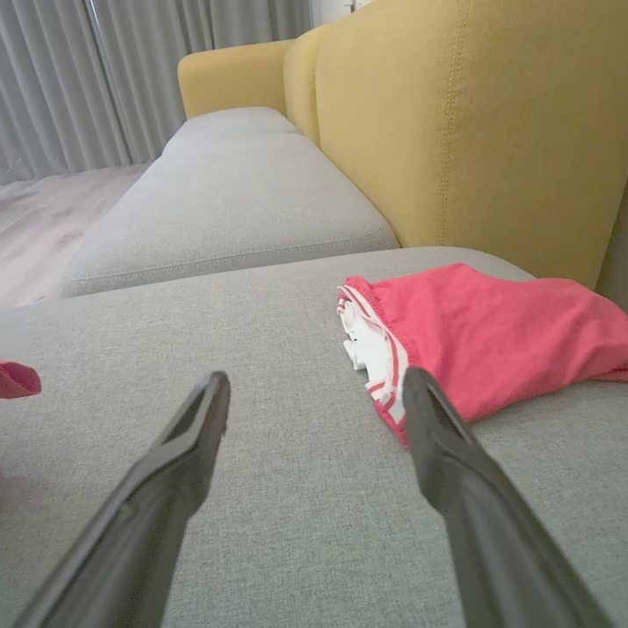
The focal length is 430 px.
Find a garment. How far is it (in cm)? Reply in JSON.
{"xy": [508, 338], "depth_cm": 29.6}
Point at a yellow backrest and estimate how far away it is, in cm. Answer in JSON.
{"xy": [473, 112], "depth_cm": 53.2}
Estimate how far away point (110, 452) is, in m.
0.267
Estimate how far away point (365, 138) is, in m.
0.866
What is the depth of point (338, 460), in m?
0.251
